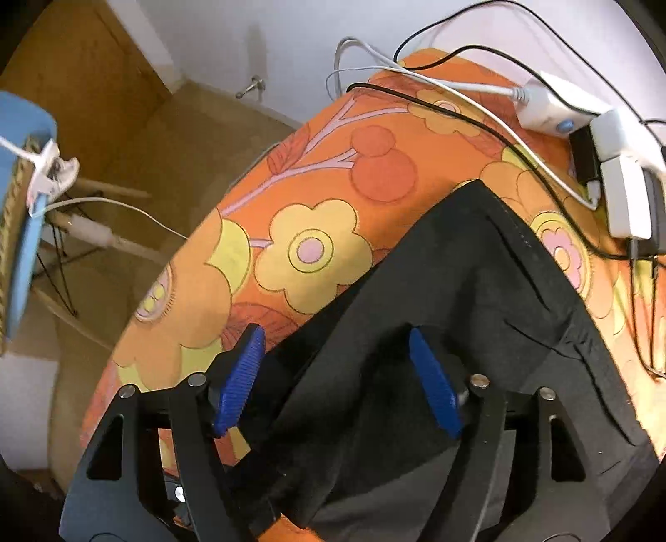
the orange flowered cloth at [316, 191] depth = 15 cm
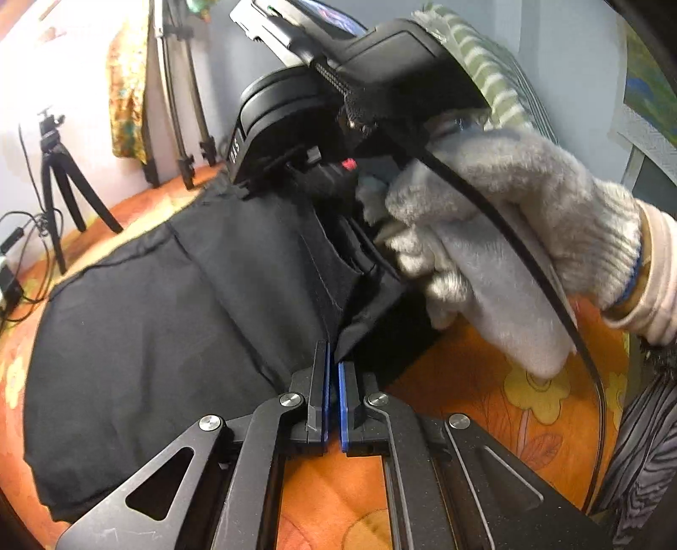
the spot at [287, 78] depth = 7 cm
